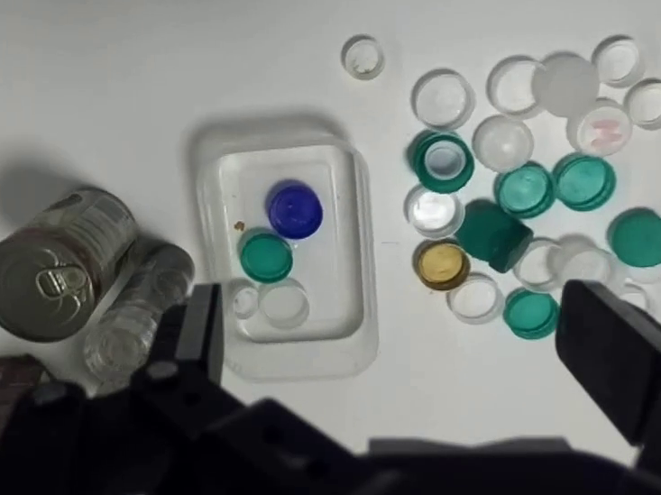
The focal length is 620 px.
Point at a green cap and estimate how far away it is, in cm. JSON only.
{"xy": [267, 258], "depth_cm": 47.2}
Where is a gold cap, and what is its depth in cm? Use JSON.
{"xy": [442, 265], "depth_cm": 47.3}
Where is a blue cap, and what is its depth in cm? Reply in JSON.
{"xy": [295, 211], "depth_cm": 46.1}
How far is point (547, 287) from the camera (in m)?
0.473
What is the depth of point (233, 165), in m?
0.459
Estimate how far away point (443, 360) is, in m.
0.504
